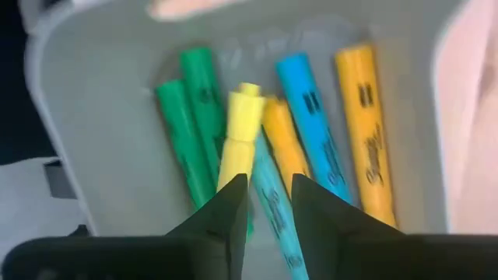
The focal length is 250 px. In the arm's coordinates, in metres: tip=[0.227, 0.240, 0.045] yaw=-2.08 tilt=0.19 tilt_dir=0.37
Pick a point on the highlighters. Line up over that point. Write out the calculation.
Highlighters: at (366, 148)
Spot straight below the gripper: (274, 159)
Error right in the image ≈ 0.050 m
Error up in the image ≈ 0.006 m
Image right, in the arm's axes = (cos(yaw), sin(yaw)) = (cos(-2.08), sin(-2.08)) = (-0.487, -0.873)
Image up, in the arm's axes = (-sin(yaw), cos(yaw)) = (0.873, -0.487)
Move = error right × image right + error up × image up = 0.050 × (-0.487, -0.873) + 0.006 × (0.873, -0.487) = (-0.019, -0.047) m
Goal = tip + move = (0.227, 0.240) + (-0.019, -0.047) = (0.208, 0.193) m
Length of the move = √((-0.019)² + (-0.047)²) = 0.051 m
Lined up before moving (within 0.02 m)? 0.051 ≥ 0.02, so no
